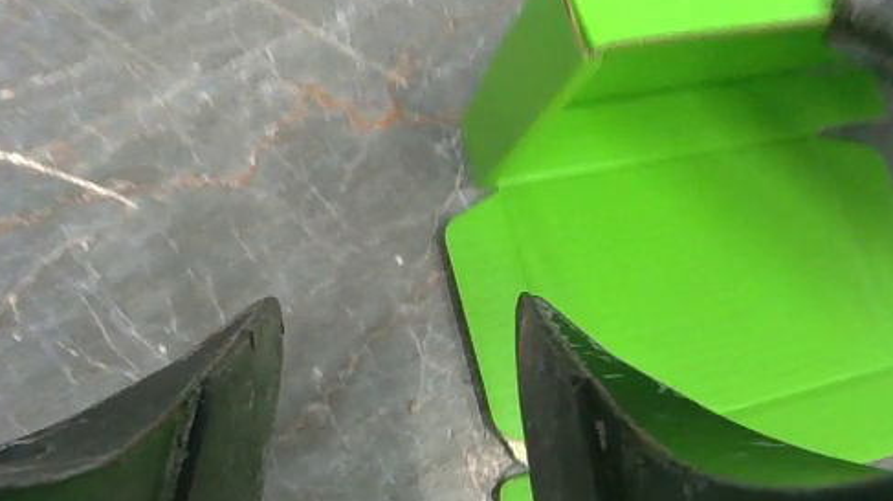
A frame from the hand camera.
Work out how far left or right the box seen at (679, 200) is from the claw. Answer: Right by 89 millimetres
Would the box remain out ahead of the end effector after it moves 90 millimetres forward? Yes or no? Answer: No
